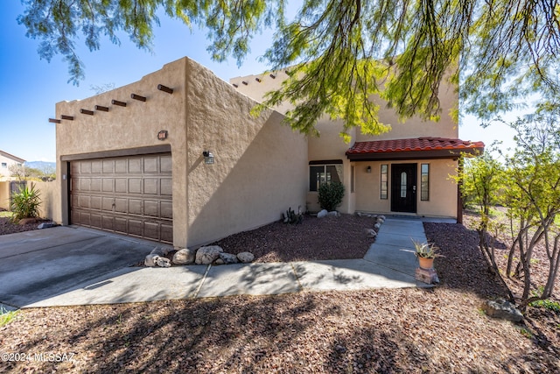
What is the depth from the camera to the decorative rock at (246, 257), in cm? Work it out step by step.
Opposite edges: (237, 258), (254, 256)
Physical span across the view ≈ 38.1 cm
Apparent span = √((254 - 237)² + (258 - 256)²) = 17 px
Focal length ≈ 230 px
Distance = focal length · physical span / apparent span = 230 · 38.1 / 17 = 515.5 cm
